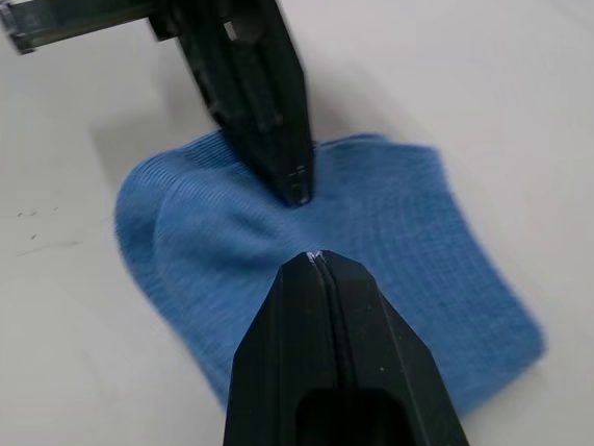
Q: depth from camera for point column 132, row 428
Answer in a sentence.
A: I'd estimate 10.2 cm.
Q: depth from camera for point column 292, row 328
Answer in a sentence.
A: I'd estimate 6.6 cm.
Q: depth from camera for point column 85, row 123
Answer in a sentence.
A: I'd estimate 16.0 cm.
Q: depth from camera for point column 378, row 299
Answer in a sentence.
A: I'd estimate 7.4 cm.
